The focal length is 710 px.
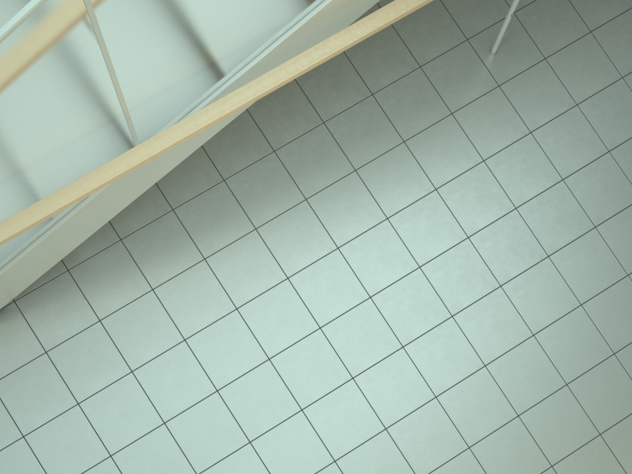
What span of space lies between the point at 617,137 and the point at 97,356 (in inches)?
123

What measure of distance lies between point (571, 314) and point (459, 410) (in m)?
0.83

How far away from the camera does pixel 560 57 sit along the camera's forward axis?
15.1 ft

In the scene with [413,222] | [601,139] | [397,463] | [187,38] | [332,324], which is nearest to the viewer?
[187,38]

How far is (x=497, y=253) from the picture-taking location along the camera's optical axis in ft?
13.4

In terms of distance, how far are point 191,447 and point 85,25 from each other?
1921mm

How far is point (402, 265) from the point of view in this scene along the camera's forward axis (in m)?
4.04

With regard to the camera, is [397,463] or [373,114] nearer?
[397,463]

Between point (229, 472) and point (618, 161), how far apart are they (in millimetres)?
2789

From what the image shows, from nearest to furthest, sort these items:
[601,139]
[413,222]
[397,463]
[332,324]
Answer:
[397,463] → [332,324] → [413,222] → [601,139]

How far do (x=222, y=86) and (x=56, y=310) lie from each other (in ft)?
4.69

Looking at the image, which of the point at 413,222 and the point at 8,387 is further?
the point at 413,222

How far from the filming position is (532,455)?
3.65 metres

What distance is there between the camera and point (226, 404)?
3.68 m

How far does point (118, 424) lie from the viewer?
3.60 meters

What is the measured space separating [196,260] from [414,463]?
5.23 feet

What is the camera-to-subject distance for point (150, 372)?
3.72 meters

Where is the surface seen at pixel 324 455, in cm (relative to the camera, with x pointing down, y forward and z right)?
(110, 359, 5)

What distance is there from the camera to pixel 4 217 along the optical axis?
3.22m

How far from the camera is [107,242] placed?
13.1 ft

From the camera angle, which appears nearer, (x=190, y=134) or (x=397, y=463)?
(x=190, y=134)

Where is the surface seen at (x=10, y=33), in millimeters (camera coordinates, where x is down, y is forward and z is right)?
(-599, 2532, -951)

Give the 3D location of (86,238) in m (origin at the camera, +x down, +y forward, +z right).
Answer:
(0.01, 3.70, -1.13)
